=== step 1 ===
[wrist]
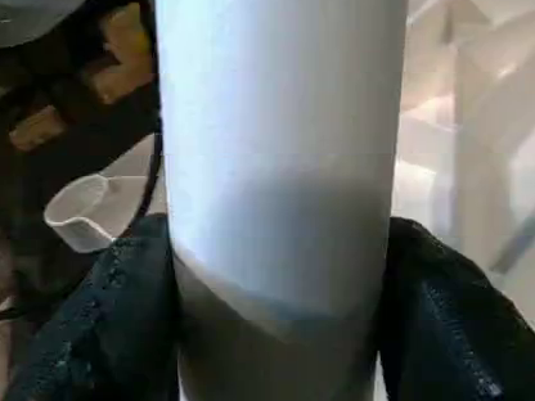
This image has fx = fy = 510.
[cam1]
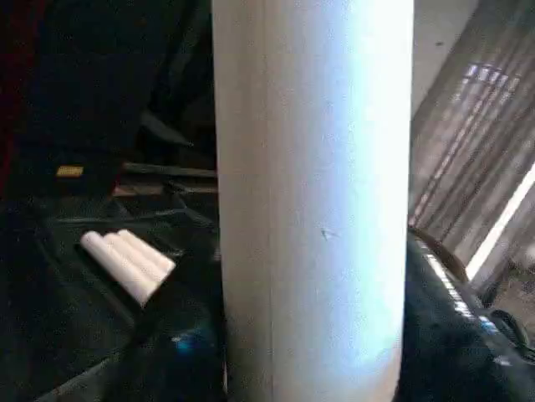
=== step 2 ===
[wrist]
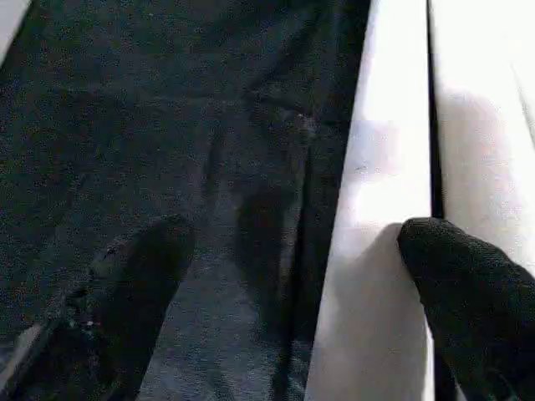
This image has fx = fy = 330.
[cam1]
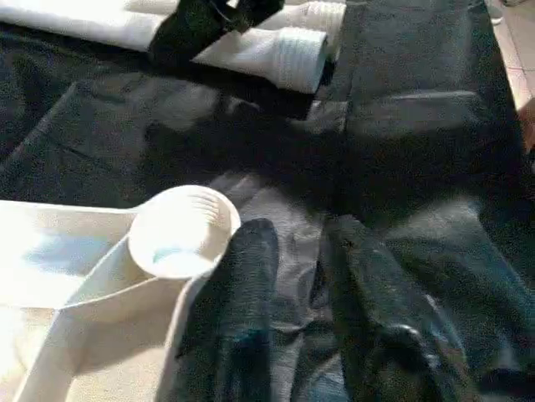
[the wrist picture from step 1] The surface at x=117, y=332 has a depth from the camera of 7 centimeters.
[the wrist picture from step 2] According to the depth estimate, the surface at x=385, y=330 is 9 centimeters from the camera.
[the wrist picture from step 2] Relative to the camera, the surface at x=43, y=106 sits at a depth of 20 centimeters.
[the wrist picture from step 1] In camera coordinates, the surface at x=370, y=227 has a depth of 8 centimeters.
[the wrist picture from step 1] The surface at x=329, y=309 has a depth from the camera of 8 centimeters.
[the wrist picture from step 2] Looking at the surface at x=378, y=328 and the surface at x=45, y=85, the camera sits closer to the surface at x=378, y=328.
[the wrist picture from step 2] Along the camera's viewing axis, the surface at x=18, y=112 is 20 centimeters out.
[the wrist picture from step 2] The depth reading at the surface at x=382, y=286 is 9 centimeters.
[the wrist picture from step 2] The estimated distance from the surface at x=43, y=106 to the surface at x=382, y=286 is 21 centimeters.
